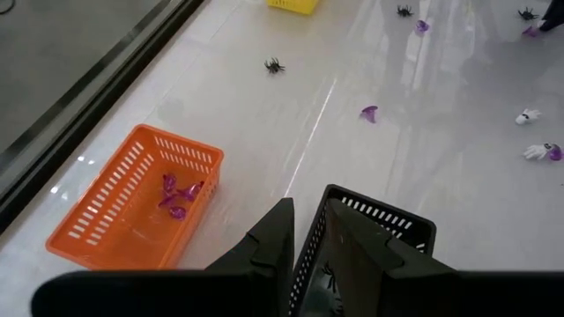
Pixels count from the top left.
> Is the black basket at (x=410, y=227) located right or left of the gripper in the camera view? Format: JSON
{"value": "right"}
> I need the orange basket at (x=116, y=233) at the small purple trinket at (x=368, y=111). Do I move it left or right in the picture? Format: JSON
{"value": "right"}
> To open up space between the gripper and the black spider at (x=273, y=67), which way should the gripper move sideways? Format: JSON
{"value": "right"}
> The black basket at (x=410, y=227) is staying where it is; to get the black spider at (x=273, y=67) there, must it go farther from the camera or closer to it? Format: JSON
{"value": "closer"}
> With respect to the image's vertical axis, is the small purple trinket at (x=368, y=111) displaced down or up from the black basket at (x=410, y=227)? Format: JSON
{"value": "up"}
